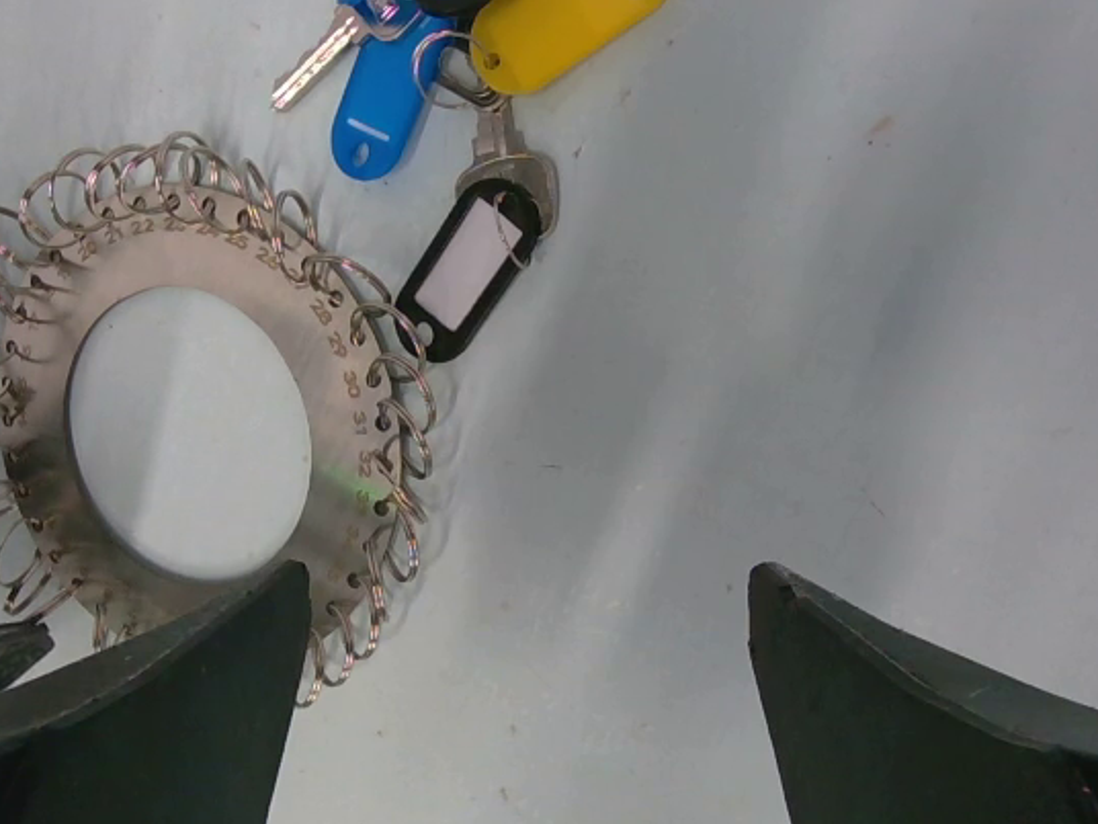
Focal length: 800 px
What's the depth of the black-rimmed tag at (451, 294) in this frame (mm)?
~198 millimetres

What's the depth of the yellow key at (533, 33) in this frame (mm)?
~174 millimetres

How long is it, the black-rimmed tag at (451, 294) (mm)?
~40 millimetres

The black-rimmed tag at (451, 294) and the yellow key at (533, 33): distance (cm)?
~6.0 centimetres

